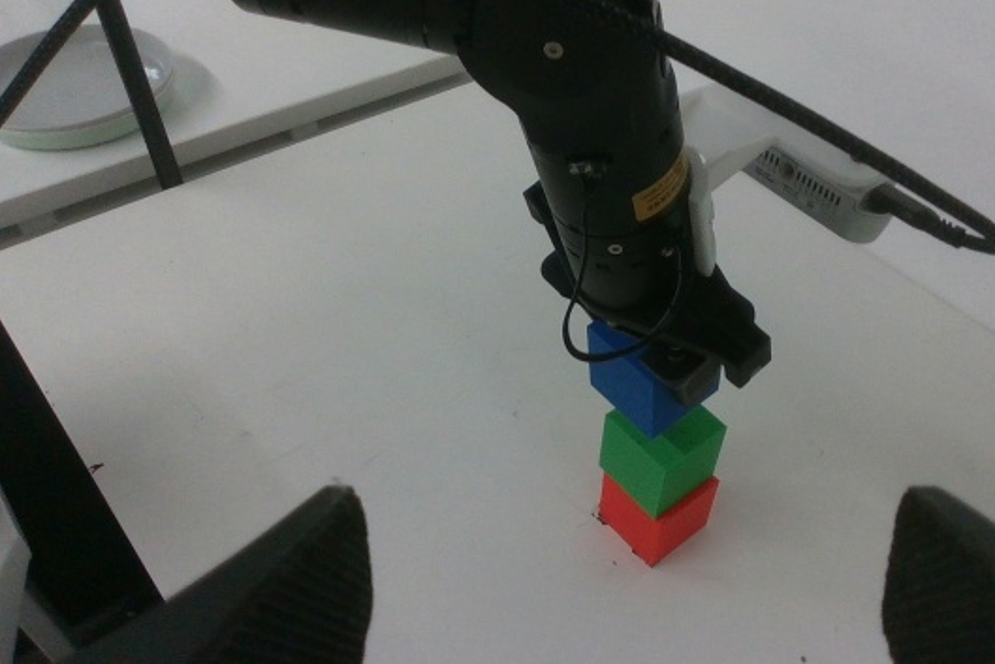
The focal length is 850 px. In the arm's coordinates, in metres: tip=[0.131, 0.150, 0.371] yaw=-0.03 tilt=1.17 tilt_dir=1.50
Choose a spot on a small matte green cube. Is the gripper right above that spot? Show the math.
Small matte green cube: at (664, 465)
Spot straight below the gripper: below the picture
Offset right in the picture ≈ 0.061 m
Offset up in the picture ≈ 0.215 m
Picture right, in the arm's axes = (cos(yaw), sin(yaw)) = (cos(-0.03), sin(-0.03)) = (1.000, -0.030)
Picture up, in the arm's axes = (-sin(yaw), cos(yaw)) = (0.030, 1.000)
Move = offset right × picture right + offset up × picture up = 0.061 × (1.000, -0.030) + 0.215 × (0.030, 1.000) = (0.067, 0.213) m
New position = tip + move = (0.131, 0.150) + (0.067, 0.213) = (0.198, 0.363) m
Distance to move = √(0.067² + 0.213²) = 0.223 m
Lined up (within 0.02 m)? 0.223 ≥ 0.02, so no
